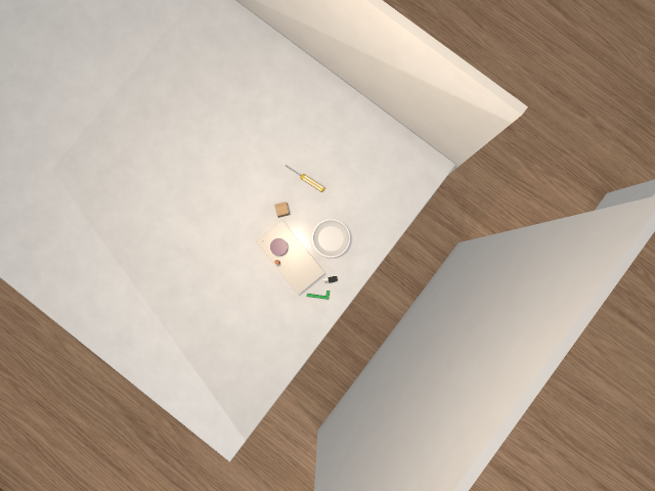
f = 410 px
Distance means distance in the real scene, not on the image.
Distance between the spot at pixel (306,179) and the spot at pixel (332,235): 176 millimetres
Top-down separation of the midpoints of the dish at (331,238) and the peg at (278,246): 147 millimetres
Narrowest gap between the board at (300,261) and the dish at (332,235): 21 millimetres
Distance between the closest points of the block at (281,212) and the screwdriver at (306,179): 78 millimetres
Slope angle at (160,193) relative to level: 0°
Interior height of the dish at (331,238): 17 millimetres
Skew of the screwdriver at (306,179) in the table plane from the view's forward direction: 59°
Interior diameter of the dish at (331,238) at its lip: 101 millimetres
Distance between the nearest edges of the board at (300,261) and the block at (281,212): 11 millimetres
